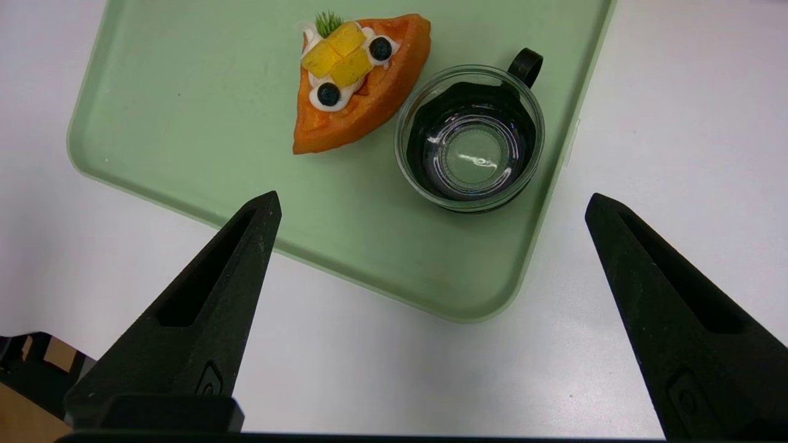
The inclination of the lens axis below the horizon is 74°.
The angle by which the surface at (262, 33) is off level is 1°.
